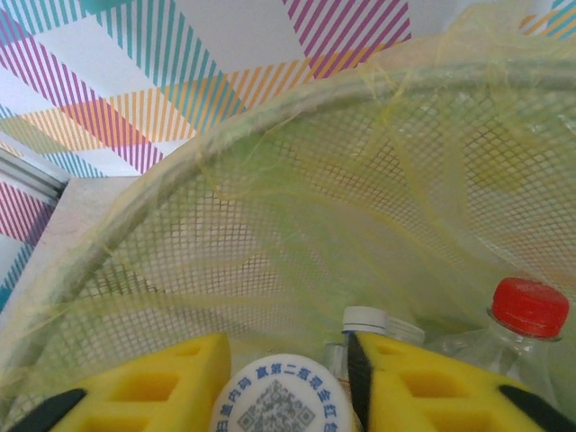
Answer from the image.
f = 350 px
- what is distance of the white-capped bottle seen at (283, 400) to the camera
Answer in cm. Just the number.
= 6.9
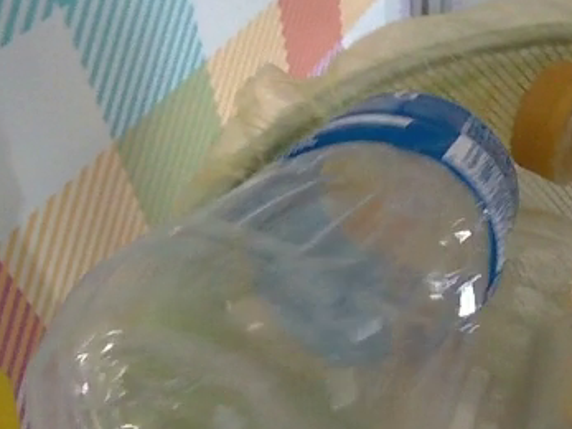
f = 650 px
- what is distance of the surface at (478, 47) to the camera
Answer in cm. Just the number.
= 21.5
